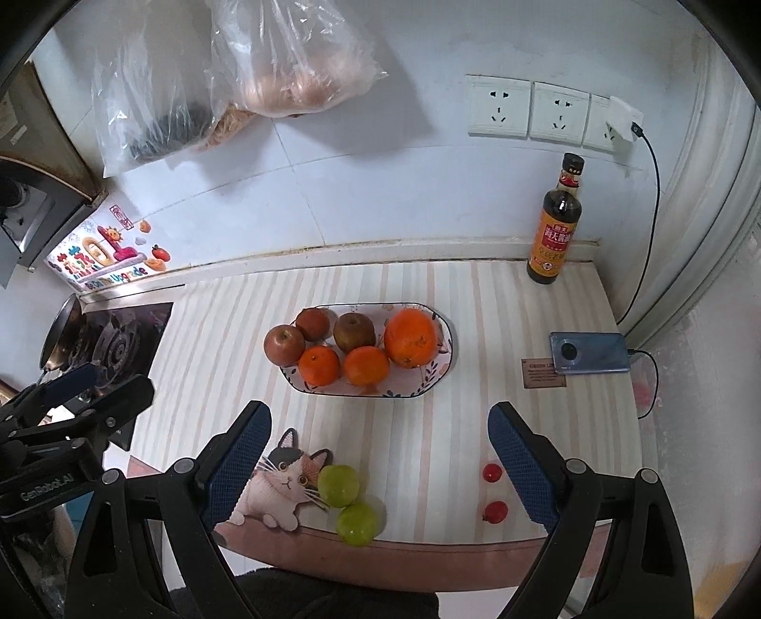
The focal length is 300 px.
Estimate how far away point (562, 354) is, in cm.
40.2
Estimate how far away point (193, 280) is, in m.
0.655
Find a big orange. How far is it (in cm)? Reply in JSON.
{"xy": [410, 340], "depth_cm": 38.8}
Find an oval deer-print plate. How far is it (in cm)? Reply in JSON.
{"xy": [403, 383], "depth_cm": 42.5}
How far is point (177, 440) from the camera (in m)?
0.443
